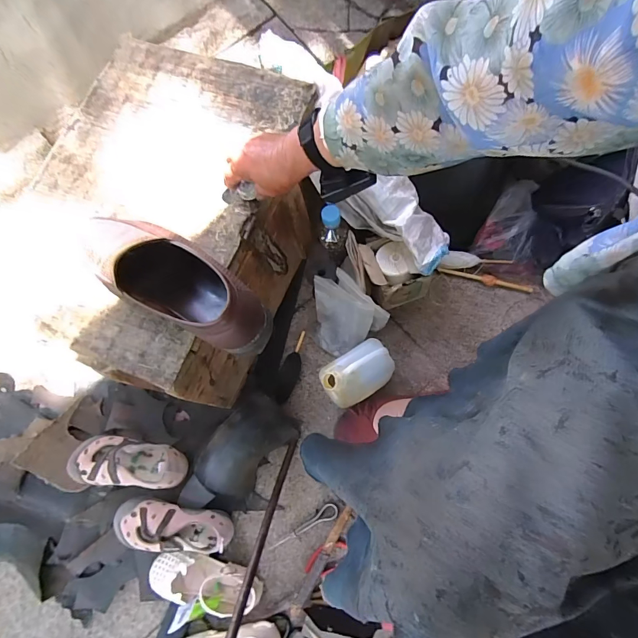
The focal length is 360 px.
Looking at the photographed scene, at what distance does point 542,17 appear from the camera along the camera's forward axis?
0.656ft

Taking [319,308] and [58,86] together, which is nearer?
[319,308]

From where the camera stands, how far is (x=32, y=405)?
0.734m

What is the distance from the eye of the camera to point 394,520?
24.2 cm

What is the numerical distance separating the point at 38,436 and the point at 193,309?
0.427 meters

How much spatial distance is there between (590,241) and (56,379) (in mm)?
915

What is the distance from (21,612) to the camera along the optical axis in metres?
0.624

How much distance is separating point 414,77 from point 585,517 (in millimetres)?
328

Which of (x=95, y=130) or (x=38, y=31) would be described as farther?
(x=38, y=31)

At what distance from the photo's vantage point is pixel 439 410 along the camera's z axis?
433 millimetres

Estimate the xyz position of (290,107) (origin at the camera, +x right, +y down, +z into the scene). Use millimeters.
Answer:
(-35, -306, 584)

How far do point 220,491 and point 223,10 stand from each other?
103.8 centimetres

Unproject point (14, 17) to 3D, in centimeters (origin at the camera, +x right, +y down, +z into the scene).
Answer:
(-53.5, -53.0, 78.1)

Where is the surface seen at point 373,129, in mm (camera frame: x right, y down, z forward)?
(52, -165, 341)

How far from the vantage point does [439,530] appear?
220 mm

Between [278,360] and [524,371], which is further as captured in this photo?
[278,360]

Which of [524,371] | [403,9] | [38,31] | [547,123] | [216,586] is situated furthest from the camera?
[403,9]

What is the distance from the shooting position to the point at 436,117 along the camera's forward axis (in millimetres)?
298

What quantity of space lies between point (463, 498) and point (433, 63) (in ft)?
0.976

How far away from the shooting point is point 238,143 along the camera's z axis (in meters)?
0.590

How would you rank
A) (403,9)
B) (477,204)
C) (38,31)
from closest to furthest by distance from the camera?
(477,204) < (38,31) < (403,9)

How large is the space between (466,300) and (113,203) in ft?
2.025

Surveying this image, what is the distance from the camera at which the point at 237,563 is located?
0.590 meters
